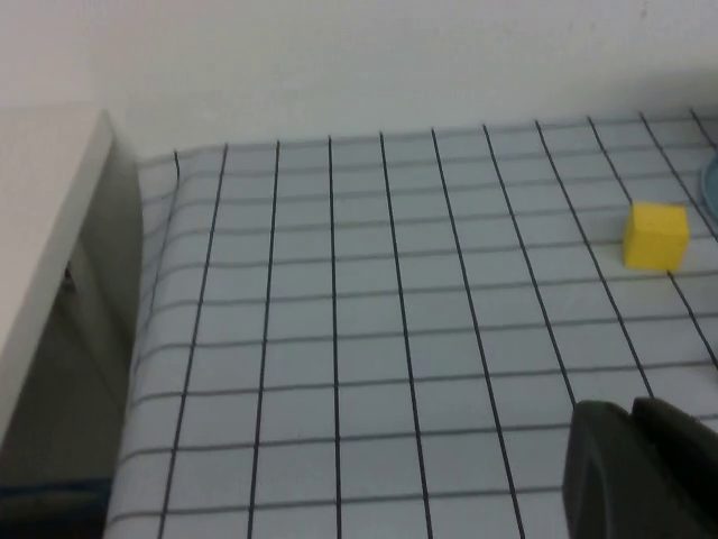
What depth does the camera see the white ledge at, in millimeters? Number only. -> 531
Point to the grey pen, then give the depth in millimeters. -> not found
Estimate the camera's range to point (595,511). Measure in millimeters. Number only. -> 99
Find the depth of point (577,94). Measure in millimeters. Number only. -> 696
